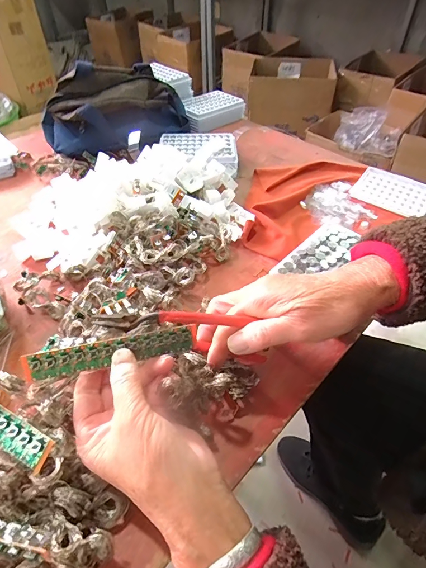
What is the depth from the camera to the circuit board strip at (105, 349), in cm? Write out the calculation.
Opposite edges: (24, 370), (193, 337)
Physical size across the view ≈ 13.0 cm
Size in the image = sqrt((193 - 24)^2 + (370 - 337)^2) = 172 px
Focal length ≈ 350 px
Distance from the camera = focal length * physical size / size in the image = 350 * 13.0 / 172 = 26.5 cm
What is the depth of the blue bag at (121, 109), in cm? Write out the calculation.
Opposite edges: (42, 127), (182, 102)
Physical size across the view ≈ 24.6 cm
Size in the image = sqrt((182 - 42)^2 + (127 - 102)^2) = 142 px
Distance from the camera = focal length * physical size / size in the image = 350 * 24.6 / 142 = 60.6 cm
